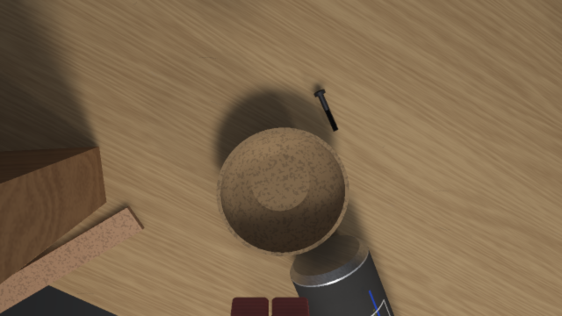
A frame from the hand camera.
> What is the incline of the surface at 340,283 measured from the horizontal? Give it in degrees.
2
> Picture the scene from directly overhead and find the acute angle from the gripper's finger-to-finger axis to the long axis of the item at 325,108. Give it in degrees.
64
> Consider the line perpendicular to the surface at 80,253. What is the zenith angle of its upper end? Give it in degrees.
0
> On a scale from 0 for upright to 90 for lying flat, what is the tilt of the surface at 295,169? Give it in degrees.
90
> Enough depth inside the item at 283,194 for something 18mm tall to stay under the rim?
Yes
